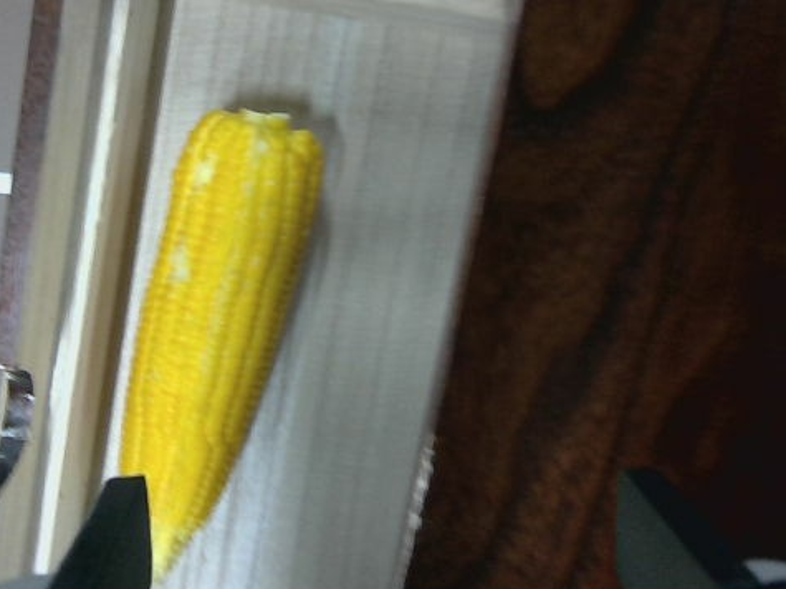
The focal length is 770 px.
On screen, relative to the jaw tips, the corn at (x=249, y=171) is higher.
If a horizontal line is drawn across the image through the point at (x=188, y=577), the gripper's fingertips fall above it.
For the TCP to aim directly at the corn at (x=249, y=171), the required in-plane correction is 1.5 inches left and 2.3 inches up.
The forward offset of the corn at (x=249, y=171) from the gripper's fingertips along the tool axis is 5.1 inches.
